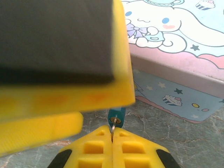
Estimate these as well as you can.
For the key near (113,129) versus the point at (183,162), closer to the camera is the key near (113,129).
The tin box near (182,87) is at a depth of 9.9 cm.
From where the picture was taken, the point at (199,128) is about 13.3 cm away.
